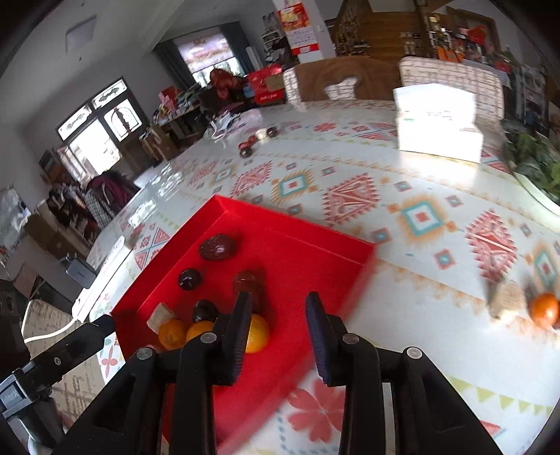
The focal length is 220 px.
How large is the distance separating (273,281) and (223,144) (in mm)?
515

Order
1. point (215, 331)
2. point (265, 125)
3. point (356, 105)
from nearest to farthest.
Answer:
point (215, 331) → point (356, 105) → point (265, 125)

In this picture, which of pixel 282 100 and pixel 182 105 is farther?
pixel 182 105

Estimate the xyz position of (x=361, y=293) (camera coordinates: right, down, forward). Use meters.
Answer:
(0.071, 0.044, 0.167)

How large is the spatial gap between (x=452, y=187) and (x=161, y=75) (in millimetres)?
6124

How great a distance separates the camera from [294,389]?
0.454 feet

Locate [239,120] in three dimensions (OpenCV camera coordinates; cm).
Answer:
(-13.9, -45.5, 71.1)

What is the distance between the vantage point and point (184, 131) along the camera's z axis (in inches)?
143.66

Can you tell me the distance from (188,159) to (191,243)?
45.6 centimetres

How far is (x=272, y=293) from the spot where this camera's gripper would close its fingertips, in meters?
0.073

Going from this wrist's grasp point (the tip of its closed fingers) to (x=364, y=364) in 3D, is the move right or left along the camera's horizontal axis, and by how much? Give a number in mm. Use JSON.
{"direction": "right", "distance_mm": 30}

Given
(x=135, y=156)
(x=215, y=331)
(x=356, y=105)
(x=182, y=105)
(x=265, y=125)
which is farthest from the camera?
(x=135, y=156)

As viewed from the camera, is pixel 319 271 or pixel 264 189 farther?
pixel 264 189

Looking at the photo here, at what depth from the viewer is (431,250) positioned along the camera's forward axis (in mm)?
167

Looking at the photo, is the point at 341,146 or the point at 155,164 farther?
the point at 155,164

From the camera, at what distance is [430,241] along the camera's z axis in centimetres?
17.4

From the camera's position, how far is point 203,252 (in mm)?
245

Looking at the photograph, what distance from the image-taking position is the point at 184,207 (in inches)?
15.49

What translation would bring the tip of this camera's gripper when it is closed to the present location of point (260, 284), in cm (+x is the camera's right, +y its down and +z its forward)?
(-1.7, 0.6, 7.8)

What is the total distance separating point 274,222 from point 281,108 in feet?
1.975

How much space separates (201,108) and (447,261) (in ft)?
12.308

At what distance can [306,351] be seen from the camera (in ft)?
0.507

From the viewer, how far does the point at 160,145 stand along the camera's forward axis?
11.555 feet

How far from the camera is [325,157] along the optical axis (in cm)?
33.1

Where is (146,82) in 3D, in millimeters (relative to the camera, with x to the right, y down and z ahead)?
(-3159, -3843, 3388)

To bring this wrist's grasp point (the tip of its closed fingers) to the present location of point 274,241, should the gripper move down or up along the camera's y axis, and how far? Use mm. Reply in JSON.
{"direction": "up", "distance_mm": 37}

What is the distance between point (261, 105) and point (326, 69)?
2.121 metres
